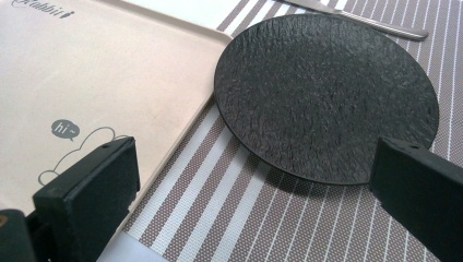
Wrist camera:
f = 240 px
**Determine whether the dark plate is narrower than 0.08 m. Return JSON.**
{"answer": false}

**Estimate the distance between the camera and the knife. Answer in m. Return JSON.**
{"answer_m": 0.289}

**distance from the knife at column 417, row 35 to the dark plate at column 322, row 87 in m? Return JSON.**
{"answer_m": 0.161}

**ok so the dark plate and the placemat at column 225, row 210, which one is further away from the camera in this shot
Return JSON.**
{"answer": "dark plate"}

